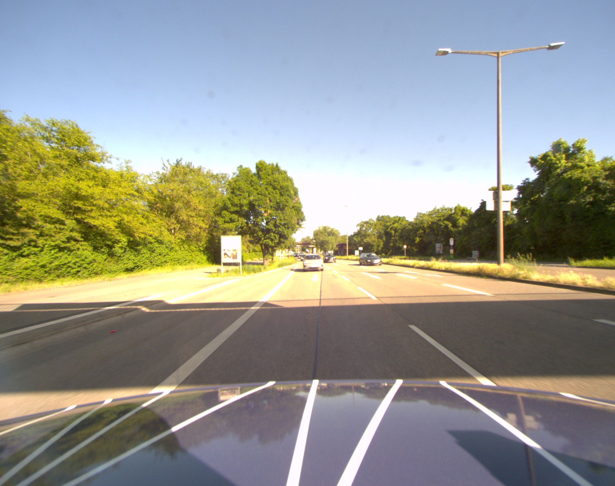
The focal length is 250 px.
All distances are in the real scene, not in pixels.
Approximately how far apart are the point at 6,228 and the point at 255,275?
1303cm

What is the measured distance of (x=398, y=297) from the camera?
819 centimetres

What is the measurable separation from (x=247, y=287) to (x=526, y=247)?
123ft

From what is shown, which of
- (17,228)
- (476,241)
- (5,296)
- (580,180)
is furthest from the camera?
(476,241)

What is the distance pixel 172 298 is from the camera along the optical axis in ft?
30.6

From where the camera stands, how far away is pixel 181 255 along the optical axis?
24382mm

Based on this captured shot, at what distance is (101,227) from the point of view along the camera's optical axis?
1436cm

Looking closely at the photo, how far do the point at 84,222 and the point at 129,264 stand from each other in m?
3.81

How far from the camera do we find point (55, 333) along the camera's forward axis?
5.34m

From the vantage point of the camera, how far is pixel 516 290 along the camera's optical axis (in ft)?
28.8

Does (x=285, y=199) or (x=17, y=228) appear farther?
(x=285, y=199)

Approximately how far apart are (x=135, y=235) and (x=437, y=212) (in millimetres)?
54329

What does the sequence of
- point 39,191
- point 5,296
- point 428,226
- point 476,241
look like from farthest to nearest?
1. point 428,226
2. point 476,241
3. point 39,191
4. point 5,296

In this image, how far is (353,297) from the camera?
28.2 ft

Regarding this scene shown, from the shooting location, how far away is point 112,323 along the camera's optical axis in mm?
6231

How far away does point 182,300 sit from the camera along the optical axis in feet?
30.8

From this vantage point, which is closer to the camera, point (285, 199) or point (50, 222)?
point (50, 222)

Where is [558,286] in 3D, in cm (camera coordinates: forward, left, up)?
(890, -944, -165)

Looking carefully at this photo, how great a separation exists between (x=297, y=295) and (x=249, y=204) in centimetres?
1824

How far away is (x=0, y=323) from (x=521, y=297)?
574 inches

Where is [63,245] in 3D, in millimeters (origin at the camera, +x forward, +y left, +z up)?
(12930, 12268, -181)

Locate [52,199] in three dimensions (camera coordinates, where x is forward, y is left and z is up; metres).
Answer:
(14.67, 14.38, 2.42)

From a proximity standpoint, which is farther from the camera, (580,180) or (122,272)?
(580,180)
